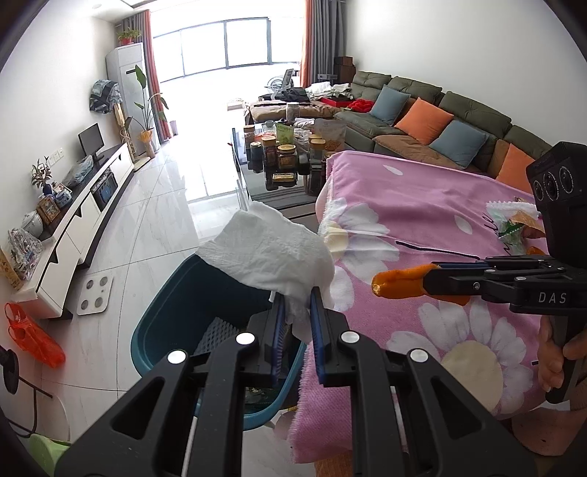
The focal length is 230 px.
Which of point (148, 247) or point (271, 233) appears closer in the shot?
point (271, 233)

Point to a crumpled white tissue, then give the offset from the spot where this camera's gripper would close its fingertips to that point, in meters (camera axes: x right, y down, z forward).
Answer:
(268, 253), offset (-0.014, -0.026, -0.013)

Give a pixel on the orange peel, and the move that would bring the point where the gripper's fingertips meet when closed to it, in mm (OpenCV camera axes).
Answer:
[400, 284], offset (70, -3, 7)

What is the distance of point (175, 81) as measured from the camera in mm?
3268

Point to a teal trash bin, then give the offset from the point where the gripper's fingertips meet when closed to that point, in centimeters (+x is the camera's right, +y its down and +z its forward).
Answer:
(165, 316), offset (-16.8, 6.7, 11.3)

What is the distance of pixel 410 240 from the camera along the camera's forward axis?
0.779 feet

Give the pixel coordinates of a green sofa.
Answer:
(476, 113)

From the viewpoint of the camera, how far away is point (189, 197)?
1.681 m

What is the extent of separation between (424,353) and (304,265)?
0.071 meters

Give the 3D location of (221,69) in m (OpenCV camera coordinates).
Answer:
(-1.532, -3.434, 3.519)

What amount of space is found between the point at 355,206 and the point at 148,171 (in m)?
2.677

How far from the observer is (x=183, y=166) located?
2.140 m

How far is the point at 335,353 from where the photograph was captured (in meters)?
0.076

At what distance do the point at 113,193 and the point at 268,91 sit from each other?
3.270m

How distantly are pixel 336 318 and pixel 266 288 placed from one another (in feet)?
0.126

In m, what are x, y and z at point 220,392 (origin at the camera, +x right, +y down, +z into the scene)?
(-0.022, 0.045, 0.052)

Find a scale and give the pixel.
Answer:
[95,295]

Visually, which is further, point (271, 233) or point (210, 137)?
point (210, 137)

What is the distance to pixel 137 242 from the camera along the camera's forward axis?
127.9 centimetres

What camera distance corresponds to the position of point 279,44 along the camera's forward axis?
3.474 meters

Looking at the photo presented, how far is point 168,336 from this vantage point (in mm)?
246

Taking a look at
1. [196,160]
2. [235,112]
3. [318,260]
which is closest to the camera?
[318,260]

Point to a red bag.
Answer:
(33, 336)
